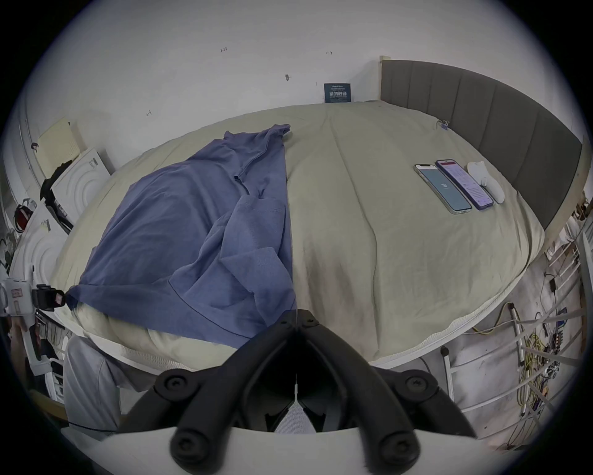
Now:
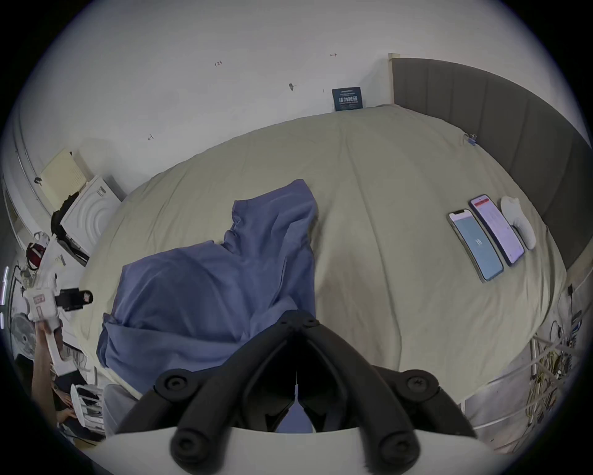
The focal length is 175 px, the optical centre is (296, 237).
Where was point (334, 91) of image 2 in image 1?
[325, 85]
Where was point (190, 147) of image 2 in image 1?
[185, 125]
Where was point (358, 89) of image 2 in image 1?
[348, 85]
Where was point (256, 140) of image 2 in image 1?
[249, 118]
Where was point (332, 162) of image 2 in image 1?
[315, 130]
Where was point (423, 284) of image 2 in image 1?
[392, 203]
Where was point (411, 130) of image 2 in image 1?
[390, 116]
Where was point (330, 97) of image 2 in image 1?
[322, 90]
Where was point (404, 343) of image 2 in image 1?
[378, 244]
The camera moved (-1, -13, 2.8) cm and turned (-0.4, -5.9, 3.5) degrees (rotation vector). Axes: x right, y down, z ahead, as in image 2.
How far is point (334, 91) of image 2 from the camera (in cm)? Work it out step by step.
Same point in image 1: (325, 85)
Lens distortion: too large to triangulate
Depth by eye ≈ 75.9 cm
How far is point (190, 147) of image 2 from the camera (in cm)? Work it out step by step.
Same point in image 1: (185, 125)
Lens distortion: too large to triangulate
Depth by eye ≈ 91.1 cm
